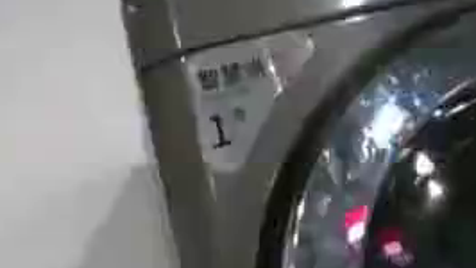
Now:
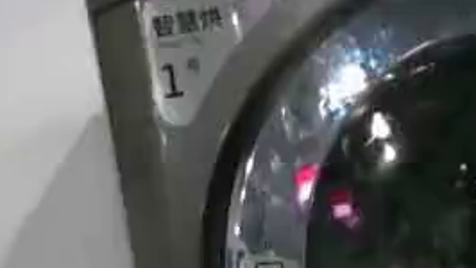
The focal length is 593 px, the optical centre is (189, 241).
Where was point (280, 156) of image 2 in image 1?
[328, 199]
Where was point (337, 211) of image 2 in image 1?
[388, 251]
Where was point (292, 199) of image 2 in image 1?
[343, 241]
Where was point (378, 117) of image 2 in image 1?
[423, 154]
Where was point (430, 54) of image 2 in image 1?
[473, 90]
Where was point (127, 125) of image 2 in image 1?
[177, 176]
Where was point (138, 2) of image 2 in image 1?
[184, 58]
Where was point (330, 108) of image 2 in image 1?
[374, 149]
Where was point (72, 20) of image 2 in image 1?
[111, 76]
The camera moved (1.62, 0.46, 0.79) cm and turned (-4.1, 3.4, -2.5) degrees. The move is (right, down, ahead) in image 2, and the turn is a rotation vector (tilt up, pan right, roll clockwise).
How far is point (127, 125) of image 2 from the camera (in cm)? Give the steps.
In image 1: (177, 176)
Lens distortion: small
Corrected for the turn = (177, 176) rotated by (4.1, -3.4, 2.5) degrees = (145, 131)
Parallax in x = 145 − 127 = 18 px
Pixels from centre = 145 − 189 = -44 px
Depth = (focal length × move right − pixels from centre × move ahead) ÷ parallax = (593 × 1.62 − (-44) × 0.79) ÷ 18 = (960.66 − (-34.76)) ÷ 18 = 995.42 ÷ 18 = 55.3 cm
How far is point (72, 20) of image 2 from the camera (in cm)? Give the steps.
In image 1: (111, 76)
Lens distortion: small
Corrected for the turn = (111, 76) rotated by (4.1, -3.4, 2.5) degrees = (81, 23)
Parallax in x = 81 − 72 = 9 px, too small to triangulate
Estimated depth ≈ 110.4 cm
